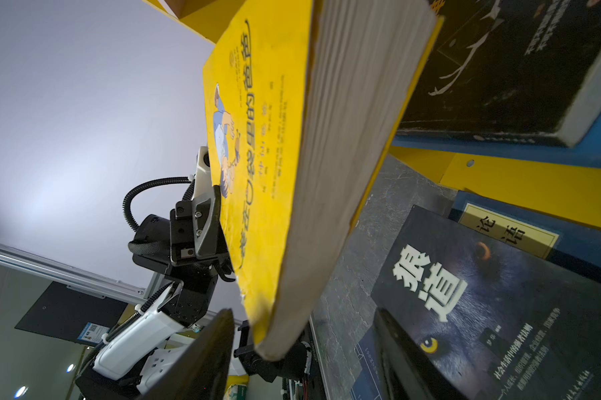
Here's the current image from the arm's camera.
**How far left or right of the fingertips is the yellow book at [313, 68]?**
0.3 cm to the right

**What move do the gripper fingers need, in their own frame, to reach the black wolf-cover book at [514, 325]?**
18.2 cm to the right, then 9.2 cm down, then 6.4 cm forward

**In the wrist image, what vertical offset does the yellow book at [313, 68] have from the end effector's pointing axis?**
8.9 cm up

